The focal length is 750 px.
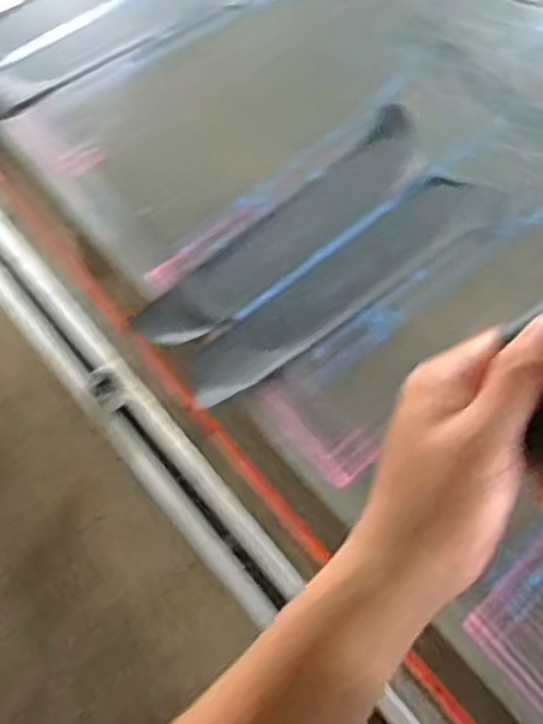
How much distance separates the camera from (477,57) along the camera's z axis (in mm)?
946

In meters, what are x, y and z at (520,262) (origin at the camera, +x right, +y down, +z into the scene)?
(0.285, -0.114, 0.824)

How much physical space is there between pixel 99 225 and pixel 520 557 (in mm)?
576

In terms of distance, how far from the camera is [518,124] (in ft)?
3.000

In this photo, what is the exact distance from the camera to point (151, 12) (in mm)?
1029

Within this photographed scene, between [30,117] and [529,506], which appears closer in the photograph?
[529,506]

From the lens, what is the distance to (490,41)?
3.128ft

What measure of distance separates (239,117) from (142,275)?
287 millimetres

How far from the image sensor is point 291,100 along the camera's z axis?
3.232 ft

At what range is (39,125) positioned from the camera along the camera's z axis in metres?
0.925

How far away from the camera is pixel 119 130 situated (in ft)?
3.086

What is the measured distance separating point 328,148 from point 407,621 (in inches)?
26.33

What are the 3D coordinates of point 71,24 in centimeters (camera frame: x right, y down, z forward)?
(-27.9, -47.3, 103.3)

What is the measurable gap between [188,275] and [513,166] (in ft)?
1.374

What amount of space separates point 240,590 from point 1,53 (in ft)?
2.537

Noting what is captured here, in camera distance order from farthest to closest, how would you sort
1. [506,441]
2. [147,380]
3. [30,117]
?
[30,117], [147,380], [506,441]

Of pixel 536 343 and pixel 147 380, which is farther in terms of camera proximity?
pixel 147 380

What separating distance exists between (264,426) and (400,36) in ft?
1.866

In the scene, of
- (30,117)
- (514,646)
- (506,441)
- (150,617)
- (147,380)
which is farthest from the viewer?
(150,617)

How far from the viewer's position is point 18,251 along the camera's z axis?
840 millimetres

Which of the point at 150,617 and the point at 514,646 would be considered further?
the point at 150,617

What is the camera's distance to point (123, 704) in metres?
1.407

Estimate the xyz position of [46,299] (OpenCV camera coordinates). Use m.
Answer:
(-0.236, -0.068, 0.814)
